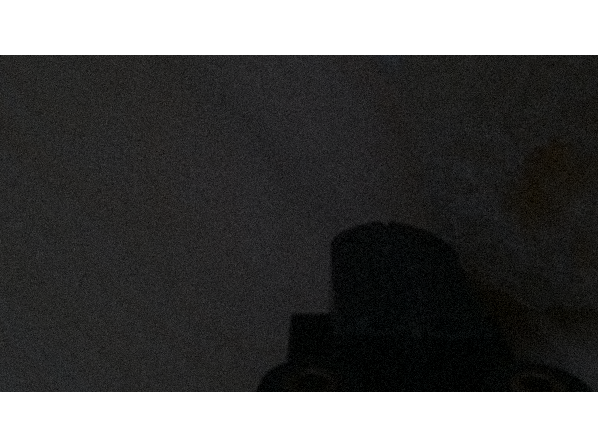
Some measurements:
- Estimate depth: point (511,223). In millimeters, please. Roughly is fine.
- around 93 mm
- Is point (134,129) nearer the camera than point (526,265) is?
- no
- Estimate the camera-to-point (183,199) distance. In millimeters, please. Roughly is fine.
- around 131 mm
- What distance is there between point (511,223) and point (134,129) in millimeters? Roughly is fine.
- around 81 mm
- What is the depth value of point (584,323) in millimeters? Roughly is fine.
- around 115 mm
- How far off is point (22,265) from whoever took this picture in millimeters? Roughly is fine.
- around 128 mm
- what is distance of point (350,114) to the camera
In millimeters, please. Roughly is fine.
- around 136 mm
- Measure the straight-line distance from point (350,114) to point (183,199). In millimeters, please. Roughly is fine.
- around 38 mm
